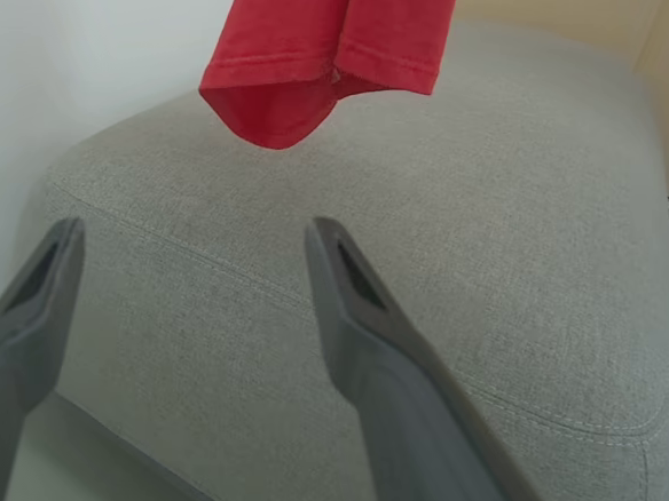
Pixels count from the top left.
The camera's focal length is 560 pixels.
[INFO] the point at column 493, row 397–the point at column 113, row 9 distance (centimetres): 59
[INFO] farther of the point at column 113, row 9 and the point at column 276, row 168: point at column 113, row 9
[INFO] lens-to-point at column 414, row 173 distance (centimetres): 51
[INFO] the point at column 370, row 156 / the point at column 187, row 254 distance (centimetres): 20
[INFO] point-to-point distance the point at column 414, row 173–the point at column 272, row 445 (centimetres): 26
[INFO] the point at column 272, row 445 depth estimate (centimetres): 42
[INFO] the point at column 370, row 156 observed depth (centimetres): 53
